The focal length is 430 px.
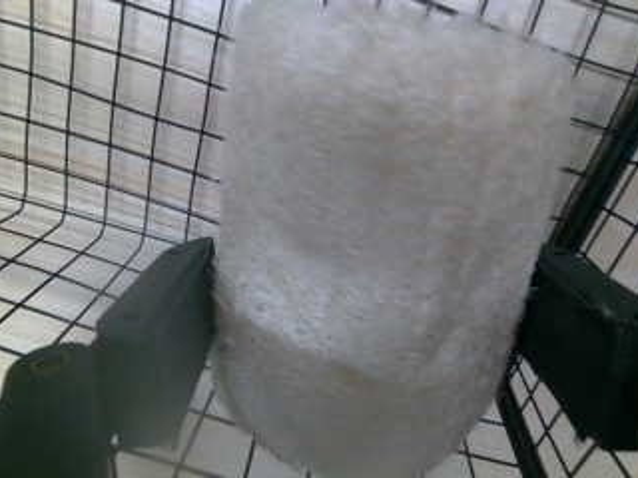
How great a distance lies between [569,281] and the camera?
0.078m

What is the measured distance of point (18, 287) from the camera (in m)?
0.156

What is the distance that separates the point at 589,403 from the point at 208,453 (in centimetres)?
14.9

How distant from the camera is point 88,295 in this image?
0.502 ft

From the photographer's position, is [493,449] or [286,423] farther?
[493,449]

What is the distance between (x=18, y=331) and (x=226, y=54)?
0.131 metres

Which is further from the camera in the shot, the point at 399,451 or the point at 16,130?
the point at 16,130

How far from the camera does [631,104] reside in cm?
10.8

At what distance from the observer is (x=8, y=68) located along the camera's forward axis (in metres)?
0.125

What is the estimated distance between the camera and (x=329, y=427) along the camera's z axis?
3.06 inches

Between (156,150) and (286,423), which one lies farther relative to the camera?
(156,150)

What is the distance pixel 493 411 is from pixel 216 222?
0.374 ft

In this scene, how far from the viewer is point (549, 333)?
0.082m

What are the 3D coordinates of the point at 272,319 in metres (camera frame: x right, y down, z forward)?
(-0.008, 0.014, 0.075)

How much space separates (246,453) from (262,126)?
0.149 meters

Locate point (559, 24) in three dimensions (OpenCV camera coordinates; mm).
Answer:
(58, -52, 103)

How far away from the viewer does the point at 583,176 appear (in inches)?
4.54

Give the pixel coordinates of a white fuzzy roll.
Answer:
[379, 228]
